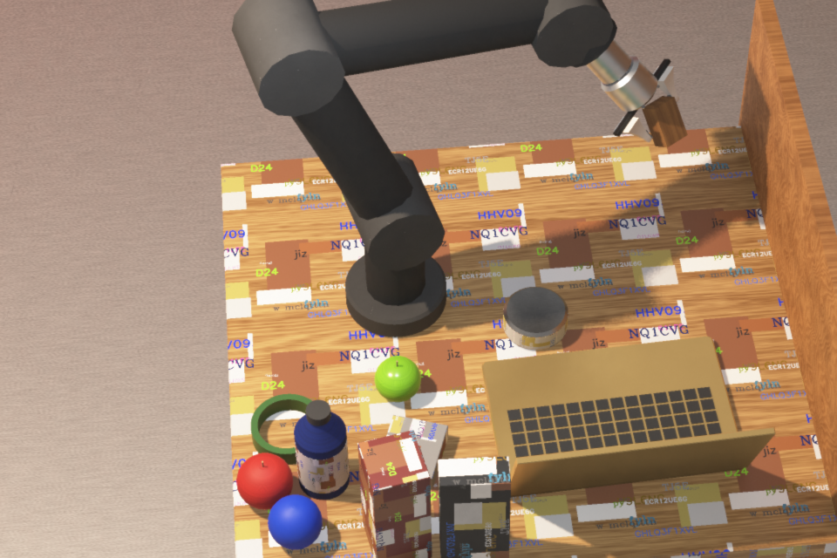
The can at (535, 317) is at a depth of 2.9 metres.
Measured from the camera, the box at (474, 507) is 2.6 metres away.
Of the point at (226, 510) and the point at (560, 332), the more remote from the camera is the point at (226, 510).
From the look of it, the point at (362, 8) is 2.6 metres from the camera.
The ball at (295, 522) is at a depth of 2.7 metres.
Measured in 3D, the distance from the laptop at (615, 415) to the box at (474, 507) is 0.3 metres.
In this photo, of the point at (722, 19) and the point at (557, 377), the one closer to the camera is the point at (557, 377).
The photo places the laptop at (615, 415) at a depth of 2.8 metres.
